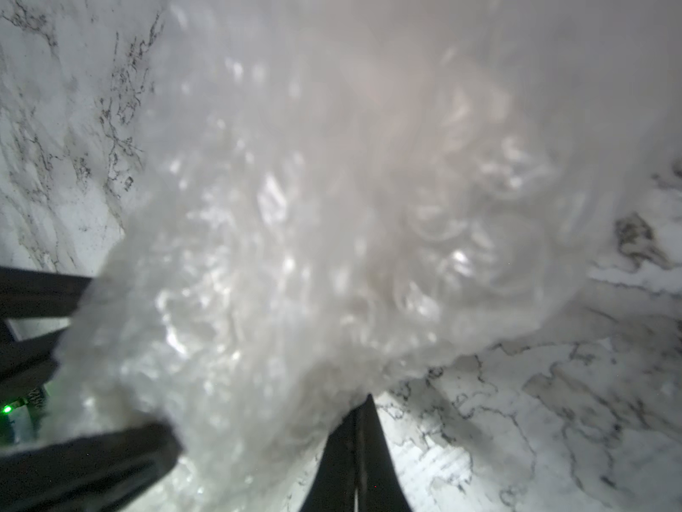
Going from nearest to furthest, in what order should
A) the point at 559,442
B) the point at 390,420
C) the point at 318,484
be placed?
the point at 318,484 → the point at 559,442 → the point at 390,420

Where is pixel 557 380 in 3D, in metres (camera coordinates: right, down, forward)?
(0.065, 0.035, 0.083)

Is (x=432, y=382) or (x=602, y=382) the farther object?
(x=432, y=382)

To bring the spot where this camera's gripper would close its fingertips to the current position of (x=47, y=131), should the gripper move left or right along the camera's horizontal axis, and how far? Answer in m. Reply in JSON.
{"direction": "left", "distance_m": 0.220}

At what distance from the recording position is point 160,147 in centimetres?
14.7

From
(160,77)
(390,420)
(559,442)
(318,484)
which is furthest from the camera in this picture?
(160,77)

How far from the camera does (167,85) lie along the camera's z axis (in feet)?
0.489

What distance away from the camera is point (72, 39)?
19.1 centimetres

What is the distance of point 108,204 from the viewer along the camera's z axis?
0.620 ft

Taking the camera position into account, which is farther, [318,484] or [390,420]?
[390,420]

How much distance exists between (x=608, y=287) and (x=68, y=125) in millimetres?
302

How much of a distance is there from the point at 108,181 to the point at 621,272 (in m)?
0.254

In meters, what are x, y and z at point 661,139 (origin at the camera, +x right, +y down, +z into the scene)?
(0.080, -0.027, 0.066)

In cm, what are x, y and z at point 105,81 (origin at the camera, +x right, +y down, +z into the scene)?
(-14.1, -9.8, 17.7)

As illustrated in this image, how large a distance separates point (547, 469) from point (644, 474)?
2.3 cm

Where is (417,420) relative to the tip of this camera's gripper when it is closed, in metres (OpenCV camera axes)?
(0.022, 0.008, 0.009)

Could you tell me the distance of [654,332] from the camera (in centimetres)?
7.2

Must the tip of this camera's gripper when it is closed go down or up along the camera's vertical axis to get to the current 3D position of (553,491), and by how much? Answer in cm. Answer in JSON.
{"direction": "down", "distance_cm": 2.0}

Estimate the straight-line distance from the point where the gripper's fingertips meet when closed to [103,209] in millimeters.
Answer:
200

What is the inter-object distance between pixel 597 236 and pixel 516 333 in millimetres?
31

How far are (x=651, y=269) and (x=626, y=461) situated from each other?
51mm

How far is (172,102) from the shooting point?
147 millimetres

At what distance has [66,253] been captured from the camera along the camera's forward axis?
0.223 meters

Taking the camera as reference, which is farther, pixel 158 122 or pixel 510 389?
pixel 158 122

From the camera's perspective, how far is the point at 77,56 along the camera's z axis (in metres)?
0.189

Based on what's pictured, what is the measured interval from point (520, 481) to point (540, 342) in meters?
0.044

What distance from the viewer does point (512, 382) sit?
8.9 cm
